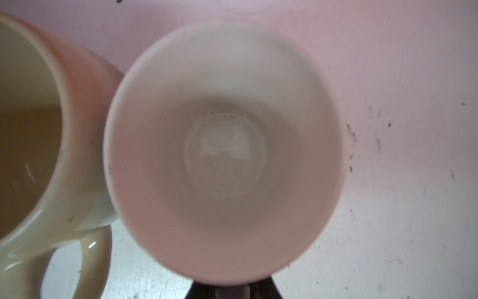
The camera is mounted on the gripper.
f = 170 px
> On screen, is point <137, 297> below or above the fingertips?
Below
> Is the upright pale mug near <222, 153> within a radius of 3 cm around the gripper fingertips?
Nope
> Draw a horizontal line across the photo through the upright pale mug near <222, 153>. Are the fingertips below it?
Yep
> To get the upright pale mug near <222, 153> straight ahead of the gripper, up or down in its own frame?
Up
